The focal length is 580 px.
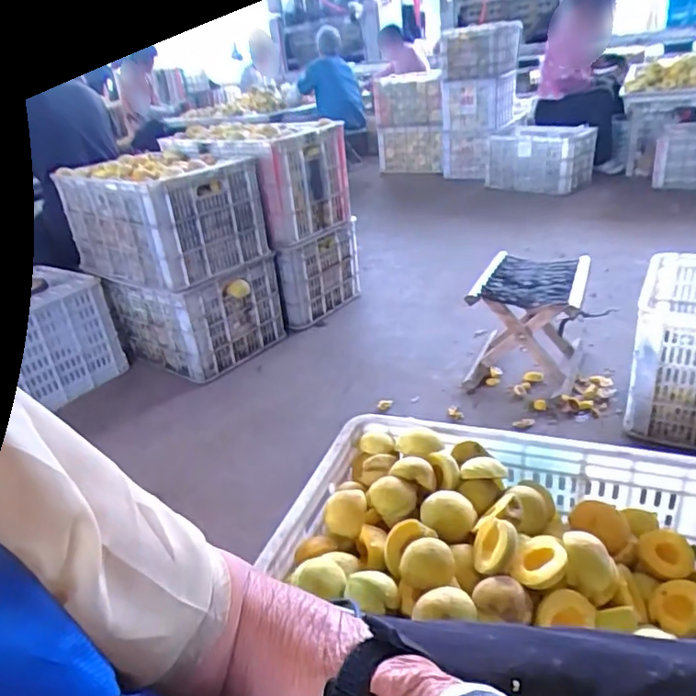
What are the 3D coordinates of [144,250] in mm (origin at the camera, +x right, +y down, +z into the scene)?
(-489, -235, 1387)

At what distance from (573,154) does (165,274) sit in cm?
200.3

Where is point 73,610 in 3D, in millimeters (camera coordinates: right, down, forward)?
(-105, 100, 221)

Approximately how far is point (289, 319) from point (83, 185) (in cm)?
65.9

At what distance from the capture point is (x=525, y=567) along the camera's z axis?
63.3 cm

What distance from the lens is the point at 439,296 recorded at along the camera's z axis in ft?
5.84

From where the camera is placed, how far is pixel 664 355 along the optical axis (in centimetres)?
112.3

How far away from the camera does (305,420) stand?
4.311 ft

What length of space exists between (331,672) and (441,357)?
51.45 inches

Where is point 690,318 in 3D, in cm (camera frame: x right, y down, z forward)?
(63.6, -5.5, 107.0)

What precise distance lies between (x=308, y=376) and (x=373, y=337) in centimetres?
22.4

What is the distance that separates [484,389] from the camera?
4.598ft

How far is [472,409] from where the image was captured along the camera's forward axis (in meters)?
1.32

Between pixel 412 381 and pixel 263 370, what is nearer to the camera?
pixel 412 381

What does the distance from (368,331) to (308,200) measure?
1.316ft

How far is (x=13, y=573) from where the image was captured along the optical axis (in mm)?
197

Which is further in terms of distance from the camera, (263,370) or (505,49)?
(505,49)

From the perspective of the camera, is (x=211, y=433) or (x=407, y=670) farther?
(x=211, y=433)

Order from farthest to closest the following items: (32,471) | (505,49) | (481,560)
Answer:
(505,49)
(481,560)
(32,471)

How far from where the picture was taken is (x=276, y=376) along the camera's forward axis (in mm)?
1526

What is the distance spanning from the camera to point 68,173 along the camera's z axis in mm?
1479

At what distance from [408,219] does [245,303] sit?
1.39 m

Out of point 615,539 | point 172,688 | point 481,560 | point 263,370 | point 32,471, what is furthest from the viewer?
point 263,370
